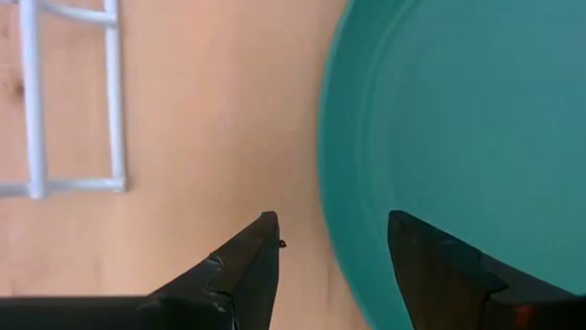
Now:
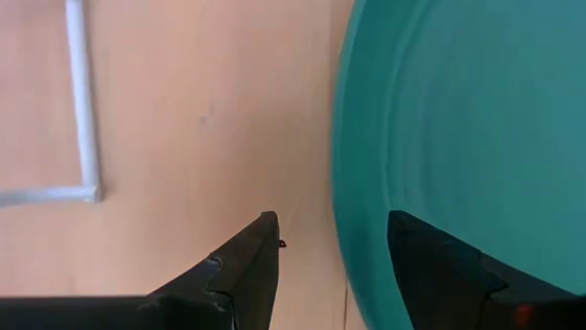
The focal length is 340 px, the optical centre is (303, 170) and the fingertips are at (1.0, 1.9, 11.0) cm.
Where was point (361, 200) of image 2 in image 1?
[342, 202]
